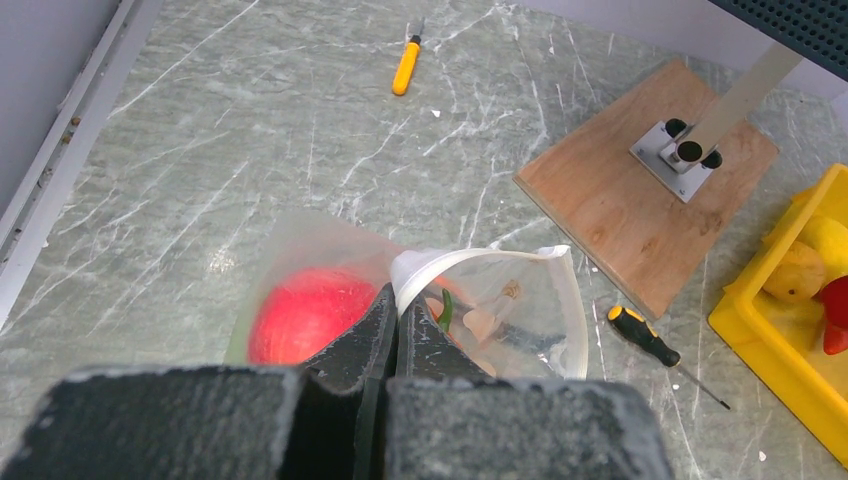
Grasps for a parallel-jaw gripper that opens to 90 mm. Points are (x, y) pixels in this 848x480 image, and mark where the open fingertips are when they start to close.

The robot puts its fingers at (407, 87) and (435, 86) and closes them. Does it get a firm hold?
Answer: No

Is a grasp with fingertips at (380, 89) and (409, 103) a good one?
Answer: No

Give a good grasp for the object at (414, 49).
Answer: [[392, 61], [420, 72]]

